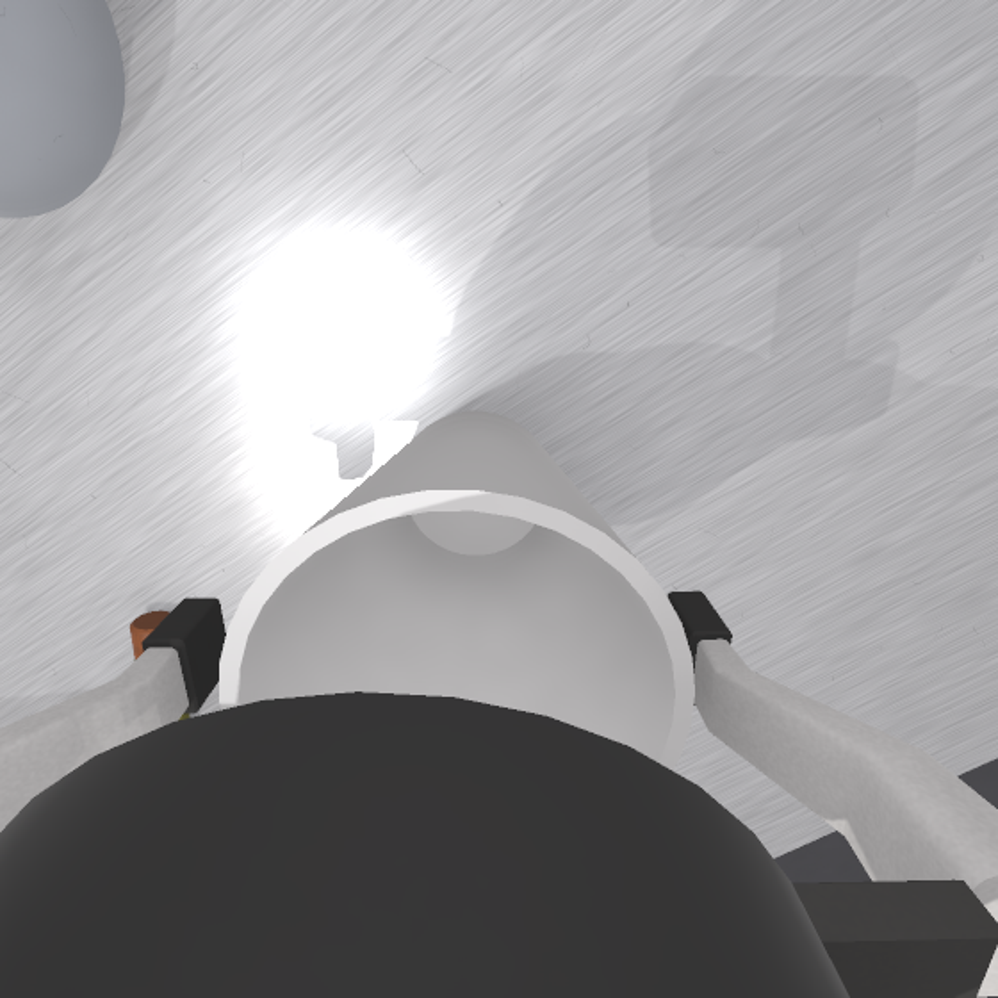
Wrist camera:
the cup at pixel column 469, row 596 offset from gripper (L/R): Right 3 mm.
the cup at pixel column 469, row 596 forward separation from the fingertips along the approach axis: 45 mm.
fingertip approach distance pixel column 710, row 49: 72 mm.
TCP lateral offset to pixel column 710, row 49: Right 67 mm.
